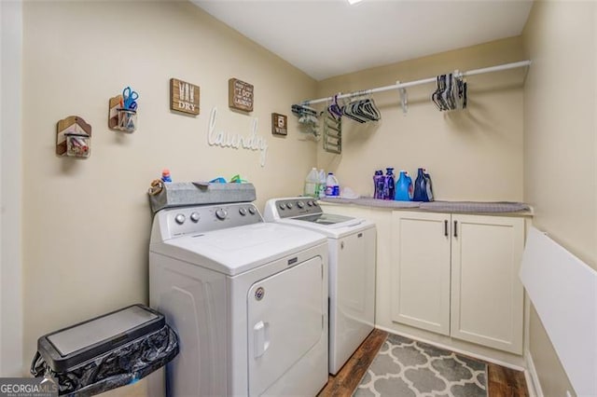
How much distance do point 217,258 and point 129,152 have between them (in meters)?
0.84

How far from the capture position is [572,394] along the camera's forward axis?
103cm

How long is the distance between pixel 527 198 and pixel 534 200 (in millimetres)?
266

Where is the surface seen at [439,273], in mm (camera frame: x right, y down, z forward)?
(1094, 581, 2186)

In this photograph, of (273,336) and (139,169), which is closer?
(273,336)

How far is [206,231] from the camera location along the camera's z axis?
170cm

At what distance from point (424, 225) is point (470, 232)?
31 centimetres

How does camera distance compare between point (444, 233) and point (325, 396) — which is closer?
point (325, 396)

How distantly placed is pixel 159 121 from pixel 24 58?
608 millimetres

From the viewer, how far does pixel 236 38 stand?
2189 millimetres

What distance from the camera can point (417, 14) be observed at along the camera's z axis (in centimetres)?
196

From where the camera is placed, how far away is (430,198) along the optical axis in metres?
2.52

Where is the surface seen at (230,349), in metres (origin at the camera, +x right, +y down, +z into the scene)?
(-0.28, 0.62, 1.16)

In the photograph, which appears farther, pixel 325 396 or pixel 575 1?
pixel 325 396

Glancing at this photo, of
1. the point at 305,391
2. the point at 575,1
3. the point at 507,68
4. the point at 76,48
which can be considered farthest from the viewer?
the point at 507,68

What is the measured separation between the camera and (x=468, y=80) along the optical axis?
2.42m

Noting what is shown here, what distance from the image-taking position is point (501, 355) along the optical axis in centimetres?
201

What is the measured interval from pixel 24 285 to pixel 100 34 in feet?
4.03

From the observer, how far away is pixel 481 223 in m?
2.02

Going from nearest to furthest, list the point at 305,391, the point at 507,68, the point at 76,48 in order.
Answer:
the point at 76,48 → the point at 305,391 → the point at 507,68

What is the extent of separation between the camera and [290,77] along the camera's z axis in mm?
2807

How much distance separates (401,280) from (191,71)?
223 centimetres

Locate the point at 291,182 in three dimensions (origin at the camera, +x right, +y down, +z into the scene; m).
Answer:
(-0.07, -0.16, 2.83)
